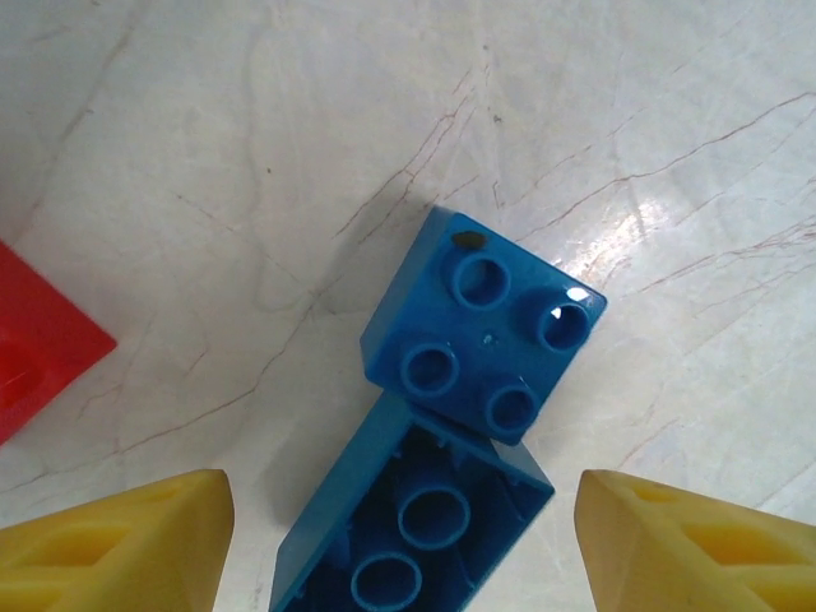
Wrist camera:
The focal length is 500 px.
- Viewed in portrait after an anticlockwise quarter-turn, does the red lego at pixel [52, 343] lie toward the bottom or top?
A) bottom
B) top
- A
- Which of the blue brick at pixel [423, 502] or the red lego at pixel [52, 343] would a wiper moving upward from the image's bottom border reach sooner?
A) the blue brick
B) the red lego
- A
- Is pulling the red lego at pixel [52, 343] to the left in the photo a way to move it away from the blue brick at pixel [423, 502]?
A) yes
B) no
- A
